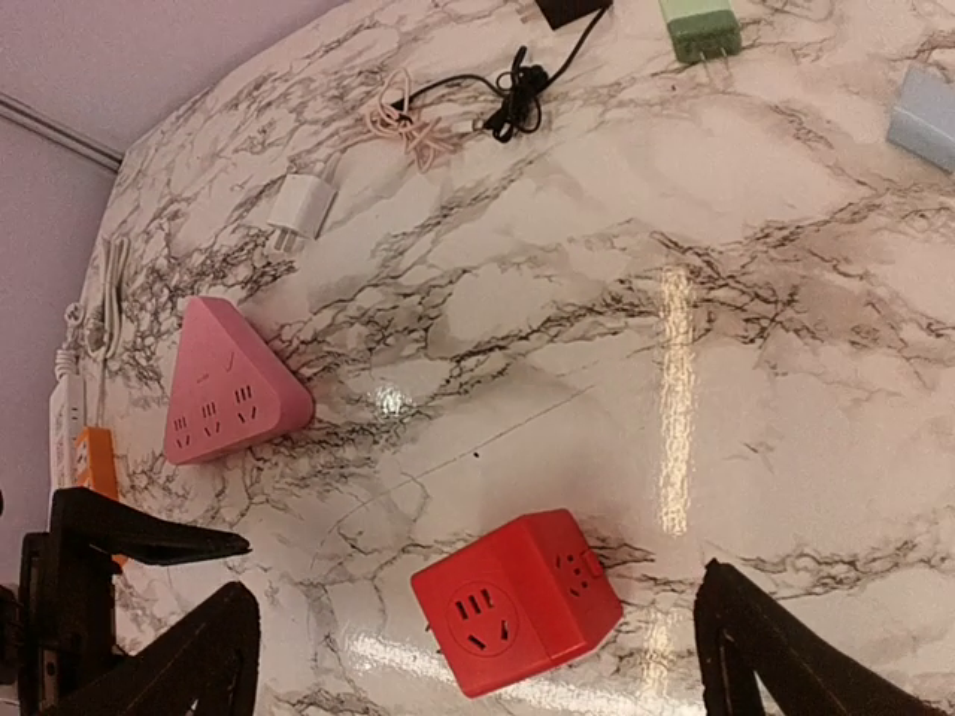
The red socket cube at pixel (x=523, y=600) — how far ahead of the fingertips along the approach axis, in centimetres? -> The red socket cube at pixel (x=523, y=600): 5.6 cm.
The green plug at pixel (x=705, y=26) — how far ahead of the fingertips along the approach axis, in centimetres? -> The green plug at pixel (x=705, y=26): 21.9 cm.
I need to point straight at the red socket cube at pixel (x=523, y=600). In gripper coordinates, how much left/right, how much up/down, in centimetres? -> The gripper should go 2.1 cm to the right and 7.1 cm down.
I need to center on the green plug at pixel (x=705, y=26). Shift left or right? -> Confirmed: right.
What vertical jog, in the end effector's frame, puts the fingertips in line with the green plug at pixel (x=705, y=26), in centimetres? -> The up/down move of the end effector in its own frame that lines it up with the green plug at pixel (x=705, y=26) is 15.3 cm up.
